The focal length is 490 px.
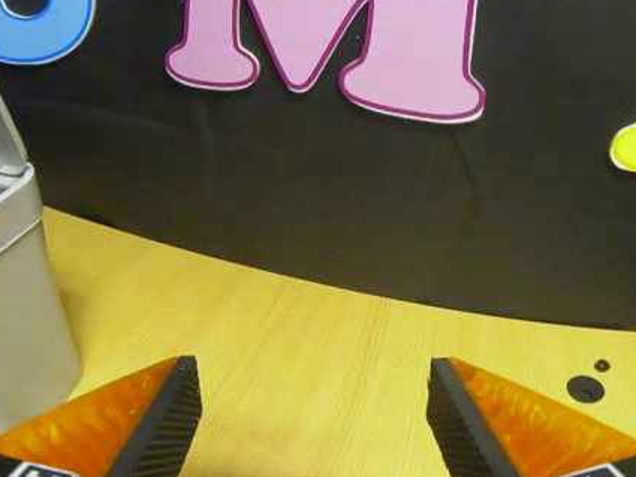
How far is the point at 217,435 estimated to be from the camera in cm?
47.0

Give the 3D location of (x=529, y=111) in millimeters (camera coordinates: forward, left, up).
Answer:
(441, -218, 141)

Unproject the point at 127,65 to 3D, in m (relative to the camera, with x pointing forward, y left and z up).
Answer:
(0.528, 0.238, 0.240)

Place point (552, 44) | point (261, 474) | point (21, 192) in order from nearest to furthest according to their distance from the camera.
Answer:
point (21, 192)
point (552, 44)
point (261, 474)

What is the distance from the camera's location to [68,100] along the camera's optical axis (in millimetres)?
587

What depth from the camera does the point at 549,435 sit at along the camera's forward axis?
99 millimetres

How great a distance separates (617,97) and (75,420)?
518mm

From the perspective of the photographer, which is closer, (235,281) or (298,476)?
(298,476)

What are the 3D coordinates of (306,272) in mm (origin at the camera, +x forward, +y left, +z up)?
(699, 17, -58)

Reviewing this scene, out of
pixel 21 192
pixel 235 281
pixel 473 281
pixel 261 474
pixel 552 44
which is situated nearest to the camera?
pixel 21 192

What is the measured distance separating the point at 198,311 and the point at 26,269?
11.73 inches

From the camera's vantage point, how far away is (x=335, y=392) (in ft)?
1.771

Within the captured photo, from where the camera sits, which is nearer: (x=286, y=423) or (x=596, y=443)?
(x=596, y=443)

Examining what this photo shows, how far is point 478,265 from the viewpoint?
0.598 metres

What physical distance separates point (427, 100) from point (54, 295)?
1.439 ft

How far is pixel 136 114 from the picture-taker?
1.898ft

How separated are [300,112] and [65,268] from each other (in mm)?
467

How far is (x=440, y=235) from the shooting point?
0.581m

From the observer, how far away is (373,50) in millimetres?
440

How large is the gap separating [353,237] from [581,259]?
0.300m

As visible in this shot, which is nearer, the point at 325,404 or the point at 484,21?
the point at 484,21

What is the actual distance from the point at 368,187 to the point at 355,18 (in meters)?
0.224

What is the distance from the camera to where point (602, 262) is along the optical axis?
540mm
